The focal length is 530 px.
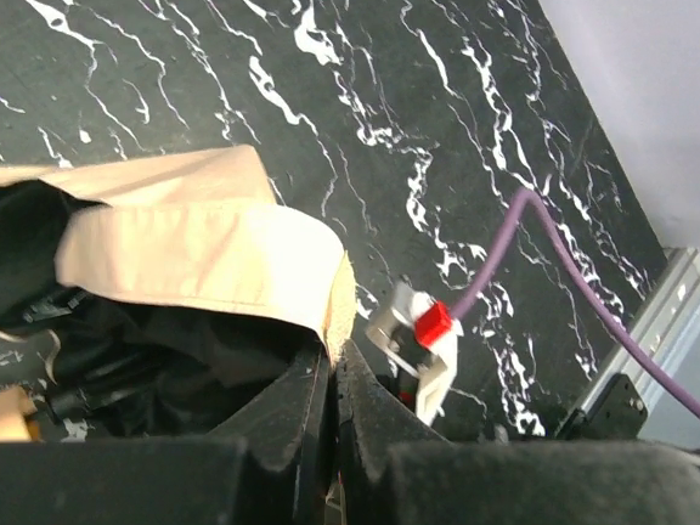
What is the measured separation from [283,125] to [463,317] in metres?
0.216

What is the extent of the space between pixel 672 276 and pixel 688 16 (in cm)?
28.2

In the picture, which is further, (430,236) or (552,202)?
(552,202)

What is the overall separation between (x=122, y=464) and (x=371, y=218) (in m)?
0.374

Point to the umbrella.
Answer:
[198, 253]

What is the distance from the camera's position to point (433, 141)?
434 millimetres

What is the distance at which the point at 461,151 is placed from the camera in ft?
1.473

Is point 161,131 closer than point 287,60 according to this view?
Yes

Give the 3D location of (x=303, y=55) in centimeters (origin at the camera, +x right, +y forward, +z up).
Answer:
(-3.3, 37.6, 14.7)

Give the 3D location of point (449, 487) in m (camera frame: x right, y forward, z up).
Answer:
(0.006, 0.032, -0.014)

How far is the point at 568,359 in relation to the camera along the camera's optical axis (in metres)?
0.514

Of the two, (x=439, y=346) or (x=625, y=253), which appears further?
(x=625, y=253)

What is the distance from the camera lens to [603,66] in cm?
52.8

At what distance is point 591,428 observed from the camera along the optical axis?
1.705 feet

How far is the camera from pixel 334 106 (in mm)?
389

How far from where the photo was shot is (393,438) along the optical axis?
0.245ft

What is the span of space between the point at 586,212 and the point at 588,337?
126mm

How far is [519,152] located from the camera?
48.4 cm
